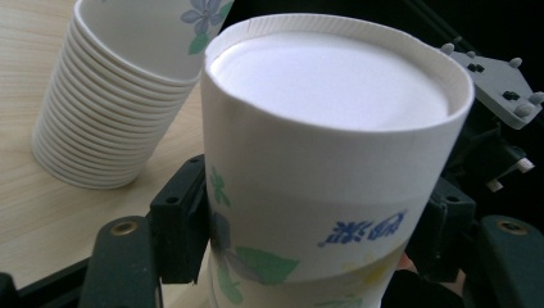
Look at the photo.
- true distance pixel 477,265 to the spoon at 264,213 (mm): not in view
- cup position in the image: 321,193
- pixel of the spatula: not in frame
